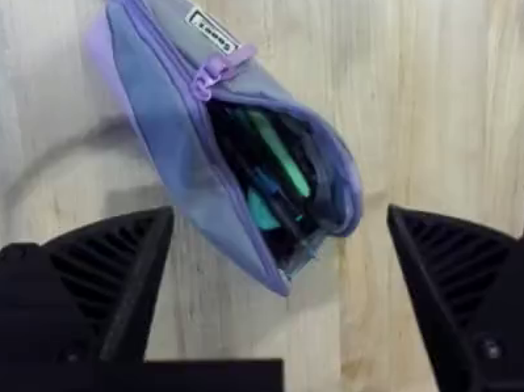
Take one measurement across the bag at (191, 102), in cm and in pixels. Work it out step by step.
Real size ≈ 20.4 cm
Endpoints: (105, 13), (323, 239)
Size in the image = √((323 - 105)² + (239 - 13)²) = 314 px
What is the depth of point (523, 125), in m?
0.419
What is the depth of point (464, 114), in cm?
40.5
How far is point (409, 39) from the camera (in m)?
0.383
